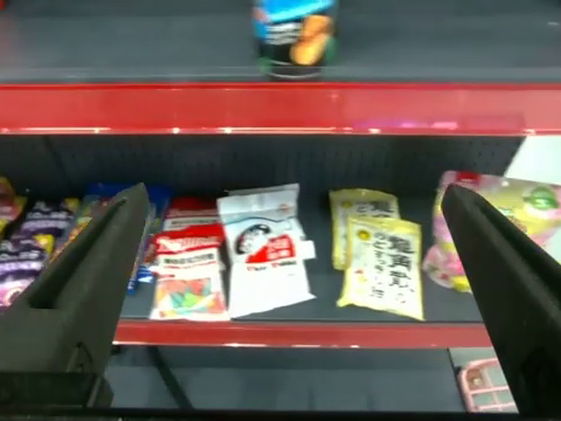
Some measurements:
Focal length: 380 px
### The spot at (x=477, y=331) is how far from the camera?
approximately 628 millimetres

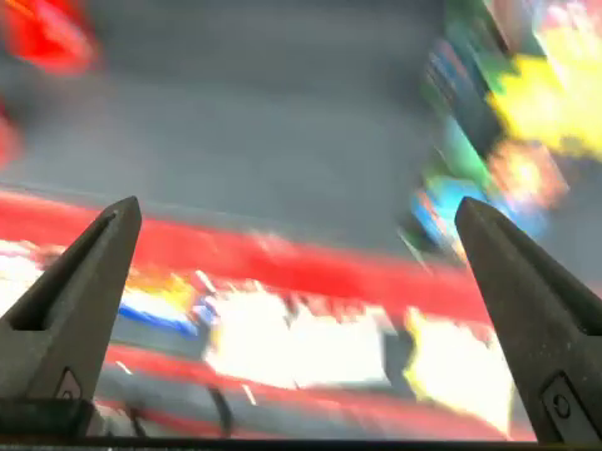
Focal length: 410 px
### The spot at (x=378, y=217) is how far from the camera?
approximately 281 millimetres

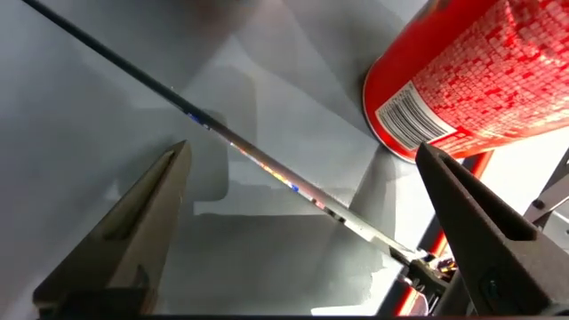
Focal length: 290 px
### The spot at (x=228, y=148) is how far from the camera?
approximately 146 millimetres

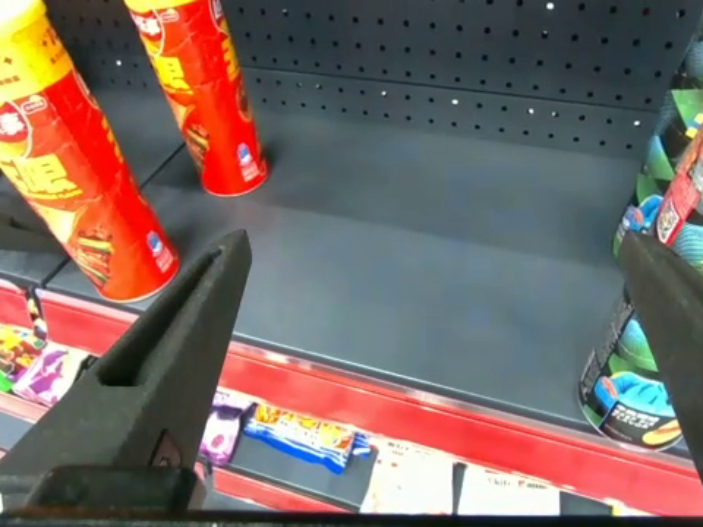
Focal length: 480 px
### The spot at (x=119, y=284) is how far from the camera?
approximately 369 millimetres

